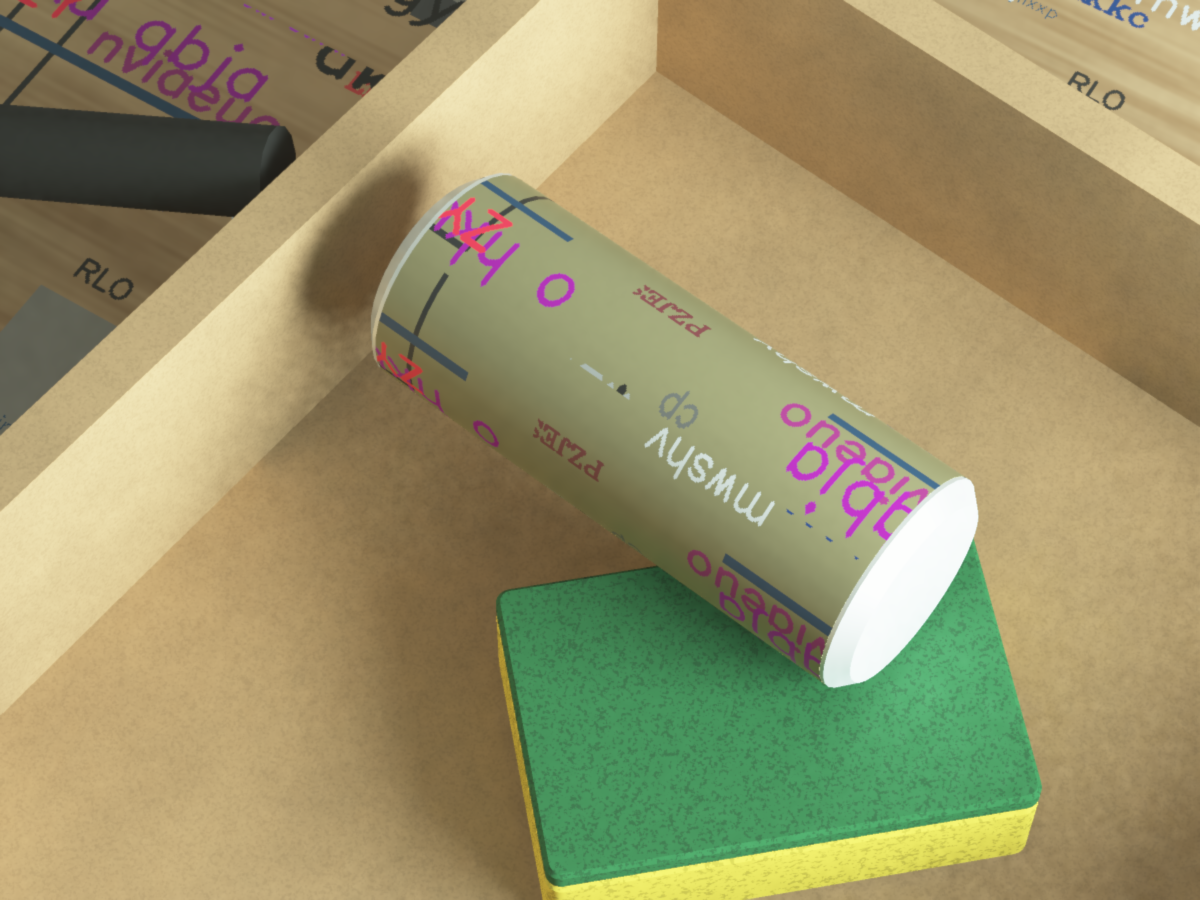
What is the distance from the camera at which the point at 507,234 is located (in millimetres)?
680

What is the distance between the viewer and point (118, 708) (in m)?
0.71

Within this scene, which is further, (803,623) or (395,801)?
(395,801)

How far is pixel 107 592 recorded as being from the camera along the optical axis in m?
0.72

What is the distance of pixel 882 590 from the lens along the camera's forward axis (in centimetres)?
64.2

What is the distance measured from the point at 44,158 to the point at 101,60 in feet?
0.33

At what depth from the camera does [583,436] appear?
66.6cm

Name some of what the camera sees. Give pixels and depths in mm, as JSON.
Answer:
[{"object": "can", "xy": [673, 427], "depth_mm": 657}]

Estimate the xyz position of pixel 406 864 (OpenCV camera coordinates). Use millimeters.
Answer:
(-43, 92, 694)

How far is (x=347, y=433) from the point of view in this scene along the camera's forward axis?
0.75 m

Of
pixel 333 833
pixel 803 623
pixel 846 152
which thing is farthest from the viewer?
pixel 846 152

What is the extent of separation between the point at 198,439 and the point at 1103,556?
0.21 m

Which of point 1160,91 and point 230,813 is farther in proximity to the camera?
point 1160,91

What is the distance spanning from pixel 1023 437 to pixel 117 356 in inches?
8.63

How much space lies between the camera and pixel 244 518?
73.9cm

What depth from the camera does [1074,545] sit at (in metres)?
0.74

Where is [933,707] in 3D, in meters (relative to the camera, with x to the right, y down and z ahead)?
(0.072, 0.056, 0.679)
